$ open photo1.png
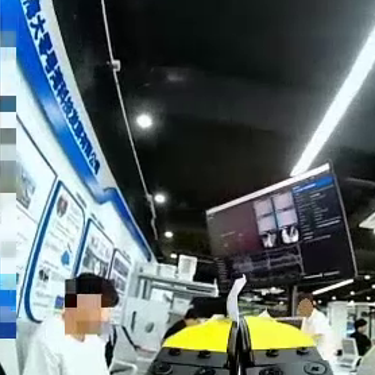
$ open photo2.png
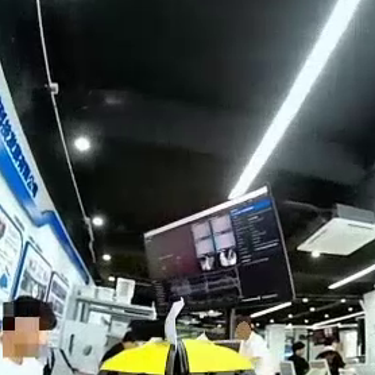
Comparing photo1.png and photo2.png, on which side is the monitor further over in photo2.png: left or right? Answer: left
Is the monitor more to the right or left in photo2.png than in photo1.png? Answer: left
